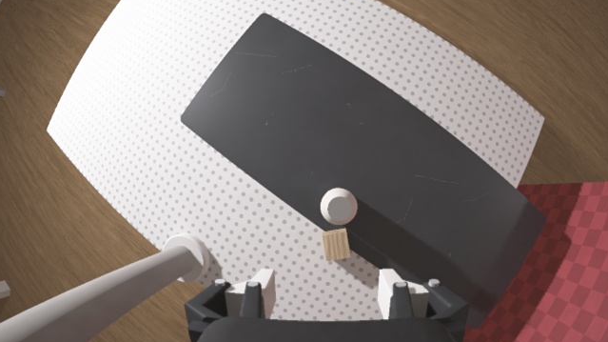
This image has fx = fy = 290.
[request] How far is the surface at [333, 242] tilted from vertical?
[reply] 90 deg
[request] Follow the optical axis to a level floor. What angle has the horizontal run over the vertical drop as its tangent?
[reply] 6 deg
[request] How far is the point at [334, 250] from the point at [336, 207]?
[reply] 4 in
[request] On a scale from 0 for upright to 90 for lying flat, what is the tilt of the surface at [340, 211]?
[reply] 90 deg
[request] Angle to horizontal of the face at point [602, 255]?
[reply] 90 deg
